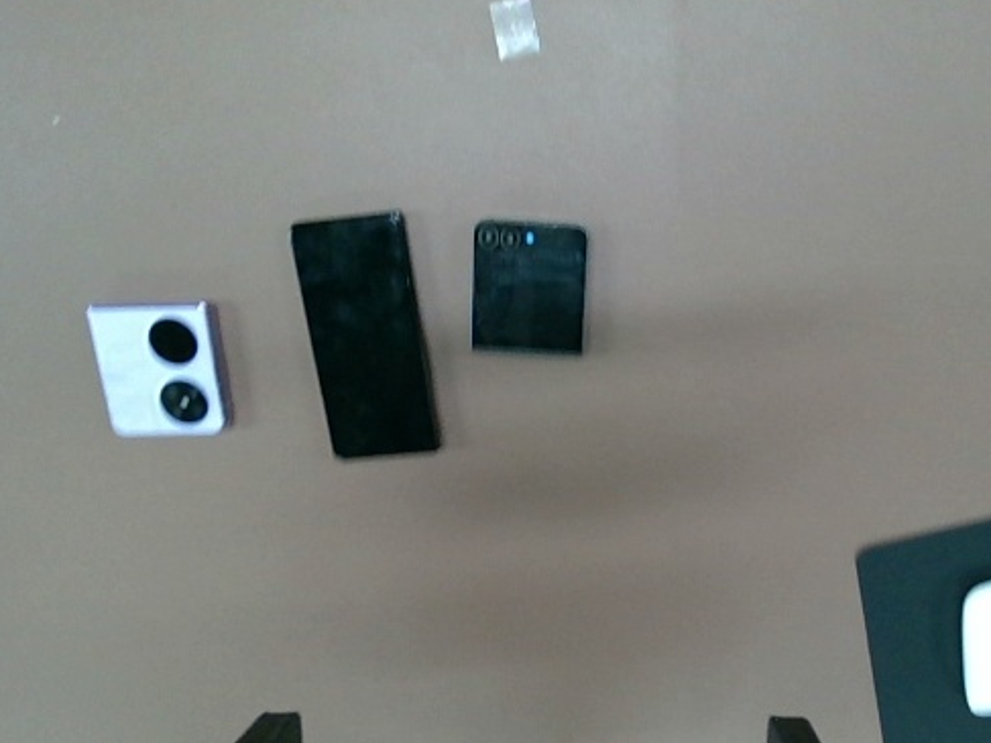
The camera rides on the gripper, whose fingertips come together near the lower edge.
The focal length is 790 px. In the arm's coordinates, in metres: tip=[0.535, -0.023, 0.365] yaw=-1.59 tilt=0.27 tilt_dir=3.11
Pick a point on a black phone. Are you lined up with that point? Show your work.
Black phone: pixel (351, 259)
Going straight down, the gripper lands at: (570, 334)
Offset right in the image ≈ -0.136 m
Offset up in the image ≈ 0.051 m
Image right, in the arm's axes = (cos(yaw), sin(yaw)) = (cos(-1.59), sin(-1.59)) = (-0.019, -1.000)
Image up, in the arm's axes = (-sin(yaw), cos(yaw)) = (1.000, -0.019)
Move = offset right × image right + offset up × image up = -0.136 × (-0.019, -1.000) + 0.051 × (1.000, -0.019) = (0.054, 0.135) m
Goal = tip + move = (0.535, -0.023) + (0.054, 0.135) = (0.589, 0.112) m
Length of the move = √(0.054² + 0.135²) = 0.145 m
Lined up (within 0.02 m)? 0.145 ≥ 0.02, so no
